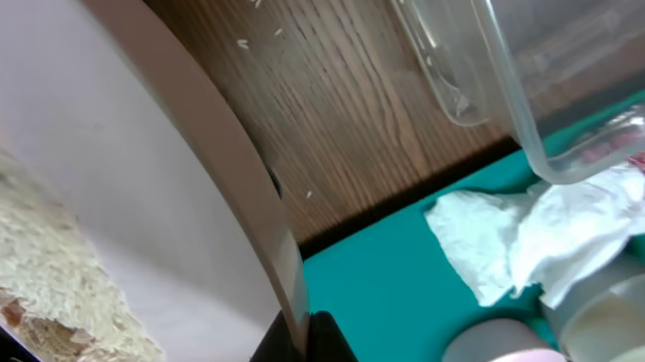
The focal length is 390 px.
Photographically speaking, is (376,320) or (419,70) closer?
(419,70)

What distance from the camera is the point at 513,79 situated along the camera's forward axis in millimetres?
149

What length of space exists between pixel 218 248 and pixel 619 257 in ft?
1.24

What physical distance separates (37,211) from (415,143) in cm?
22.7

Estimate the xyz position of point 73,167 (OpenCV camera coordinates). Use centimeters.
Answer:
(-7.5, -0.4, 11.2)

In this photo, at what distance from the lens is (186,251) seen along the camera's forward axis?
11.7cm

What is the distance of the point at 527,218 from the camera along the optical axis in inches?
11.72

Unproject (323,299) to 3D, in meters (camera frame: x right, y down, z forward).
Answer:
(0.001, 0.104, 0.337)

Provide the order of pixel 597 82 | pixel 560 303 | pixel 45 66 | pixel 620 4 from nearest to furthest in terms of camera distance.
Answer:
pixel 45 66 → pixel 620 4 → pixel 597 82 → pixel 560 303

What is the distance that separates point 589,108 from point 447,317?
0.22 m

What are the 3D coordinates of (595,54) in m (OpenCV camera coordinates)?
(0.183, -0.085, 0.267)

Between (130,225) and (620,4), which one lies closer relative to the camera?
(130,225)

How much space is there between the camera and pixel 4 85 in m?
0.10

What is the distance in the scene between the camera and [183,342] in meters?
0.14

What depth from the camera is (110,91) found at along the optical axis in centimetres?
9.6

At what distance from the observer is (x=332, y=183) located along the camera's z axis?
28.5 cm

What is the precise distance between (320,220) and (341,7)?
0.15 metres

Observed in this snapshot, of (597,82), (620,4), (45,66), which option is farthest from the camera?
(597,82)

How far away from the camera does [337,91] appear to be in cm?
25.0

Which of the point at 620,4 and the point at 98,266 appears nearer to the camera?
the point at 98,266

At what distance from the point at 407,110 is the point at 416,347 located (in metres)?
0.26

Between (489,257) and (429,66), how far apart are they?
0.582ft

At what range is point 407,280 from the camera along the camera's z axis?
346 millimetres
